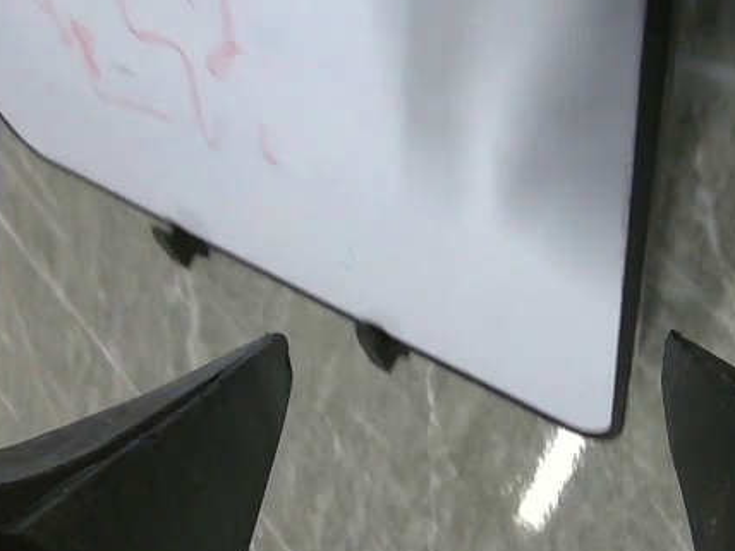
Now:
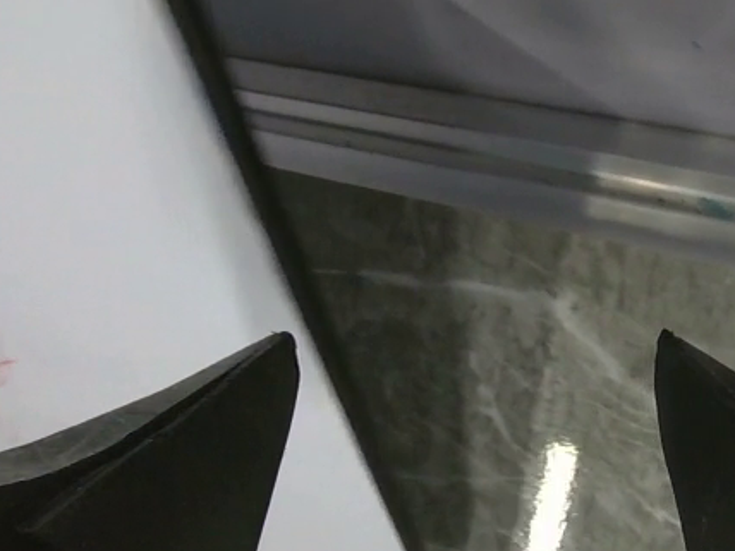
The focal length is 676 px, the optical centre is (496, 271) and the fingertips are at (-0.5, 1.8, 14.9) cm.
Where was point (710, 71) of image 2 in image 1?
out of view
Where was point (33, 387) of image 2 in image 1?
[253, 86]
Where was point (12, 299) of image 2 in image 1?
out of view
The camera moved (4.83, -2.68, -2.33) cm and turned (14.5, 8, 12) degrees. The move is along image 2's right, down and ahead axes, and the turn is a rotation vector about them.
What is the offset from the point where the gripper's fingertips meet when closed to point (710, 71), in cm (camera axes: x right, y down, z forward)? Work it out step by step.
In image 1: out of view, so can't triangulate
Depth ≈ 24.5 cm
Right of the camera = (x - centre x) · depth / focal length = (710 - 496) · 24.5 / 676 = 7.8 cm
Down from the camera = (y - centre y) · depth / focal length = (71 - 271) · 24.5 / 676 = -7.2 cm
Offset = (right, down, depth) - fingertips = (7.8, -7.2, 24.5) - (-0.5, 1.8, 14.9) = (8.3, -9.0, 9.6) cm
Is that point where the fingertips would close? no
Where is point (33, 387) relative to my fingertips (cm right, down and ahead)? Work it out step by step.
In image 1: (253, 86)
Lens distortion: small
Corrected for the turn = (253, 86) rotated by (-14.5, -8, -12) degrees = (132, 320)
Disparity in x = 132 - 33 = 99 px
Pixels from centre = 132 - 496 = -364 px
Depth = (focal length · move right - pixels from centre · move ahead) / disparity = (676 · 4.83 - (-364) · (-2.33)) / 99 = (3265.08 - 848.12) / 99 = 2416.96 / 99 = 24.4 cm
Right of the camera ≈ -16.9 cm
Down from the camera ≈ 4.2 cm
Offset = (right, down, depth) - fingertips = (-16.9, 4.2, 24.4) - (-0.5, 1.8, 14.9) = (-16.4, 2.4, 9.5) cm
Is that point where the fingertips would close? no
